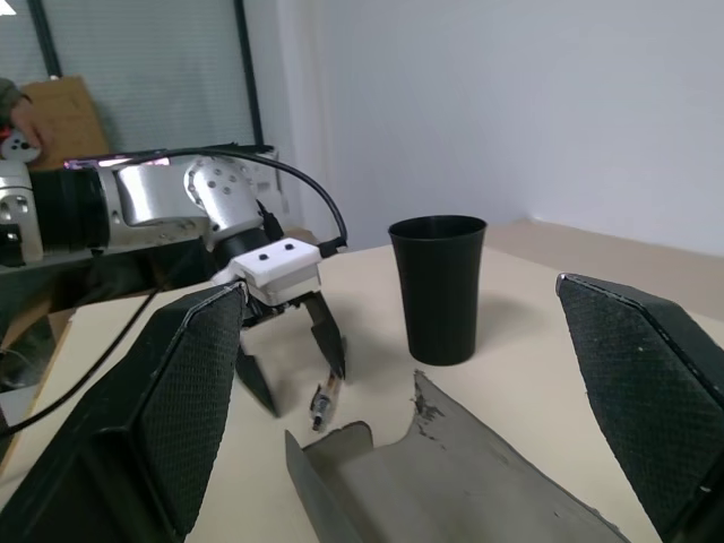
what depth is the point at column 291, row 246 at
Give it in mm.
320 mm.
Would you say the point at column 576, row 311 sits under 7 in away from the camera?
Yes.
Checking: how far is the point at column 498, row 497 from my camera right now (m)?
0.241 m.
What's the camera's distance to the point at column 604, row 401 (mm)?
82 mm.
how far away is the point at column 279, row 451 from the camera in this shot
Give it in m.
0.297 m.
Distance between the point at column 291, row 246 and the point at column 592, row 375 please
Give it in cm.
25.4 cm.
